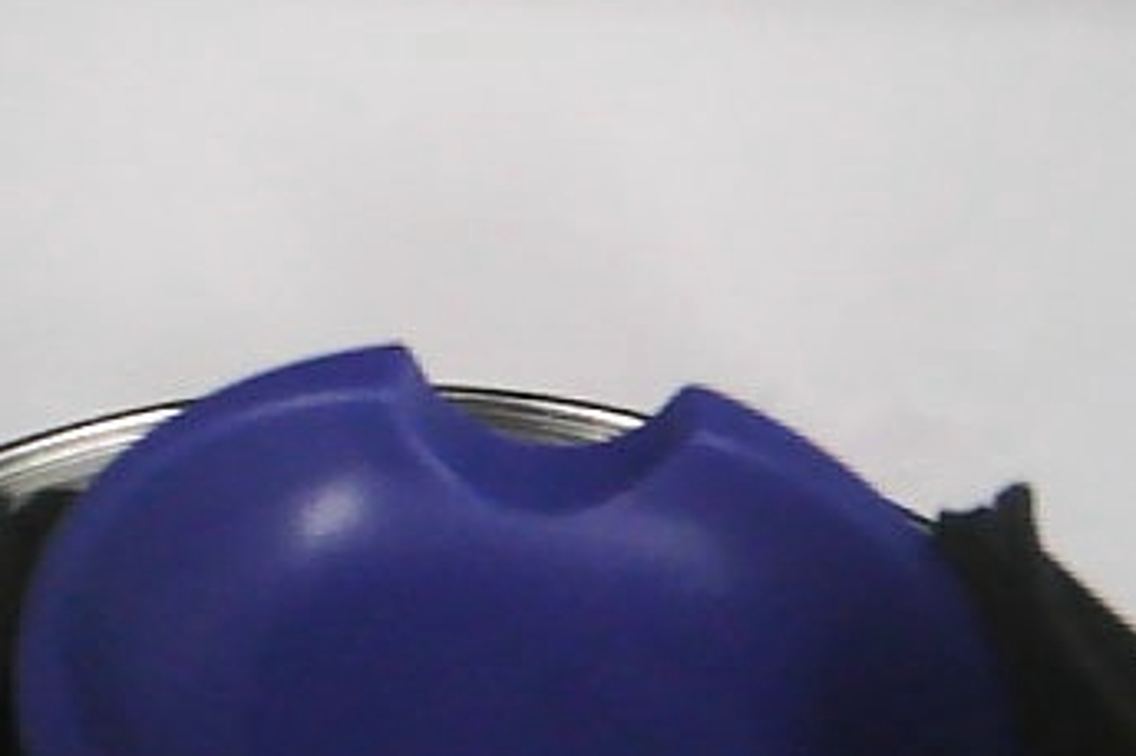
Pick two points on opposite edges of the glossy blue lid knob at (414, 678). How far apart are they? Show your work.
Physical span ≈ 5.8 cm
Edge pixels: (18, 678), (1002, 678)
Apparent span = 1002 - 18 = 984 px
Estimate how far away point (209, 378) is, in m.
0.408
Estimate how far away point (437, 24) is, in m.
0.386
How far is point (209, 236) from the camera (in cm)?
39.2
